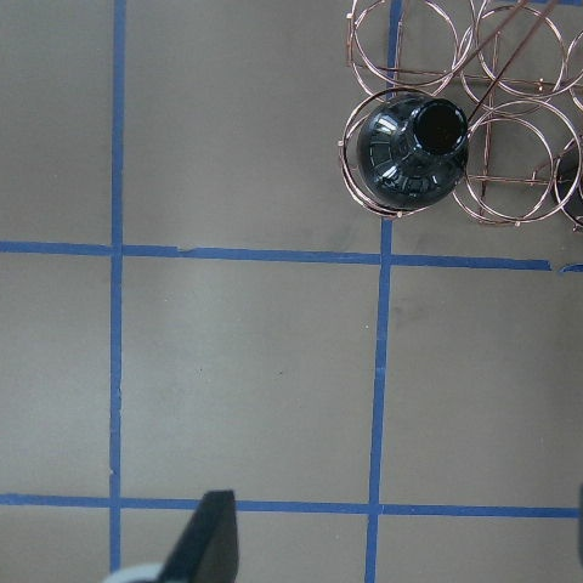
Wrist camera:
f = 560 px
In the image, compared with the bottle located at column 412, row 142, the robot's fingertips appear lower.
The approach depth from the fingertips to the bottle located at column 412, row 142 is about 4.6 inches.
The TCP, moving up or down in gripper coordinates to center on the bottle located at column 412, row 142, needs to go 4.7 inches up.
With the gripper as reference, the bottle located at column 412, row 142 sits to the right.
